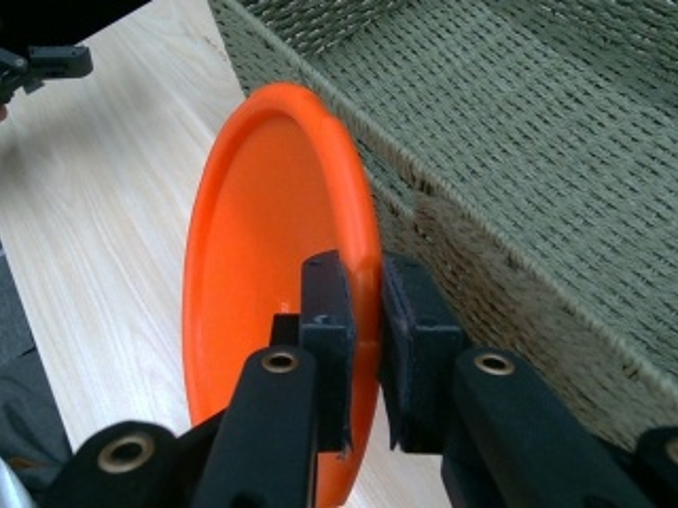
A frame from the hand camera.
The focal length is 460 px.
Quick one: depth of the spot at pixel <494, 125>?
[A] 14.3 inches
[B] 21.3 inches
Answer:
[A]
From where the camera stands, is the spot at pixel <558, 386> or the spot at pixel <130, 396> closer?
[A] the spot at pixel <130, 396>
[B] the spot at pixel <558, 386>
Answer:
[B]
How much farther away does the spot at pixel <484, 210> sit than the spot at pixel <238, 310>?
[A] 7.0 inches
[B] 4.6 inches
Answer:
[B]
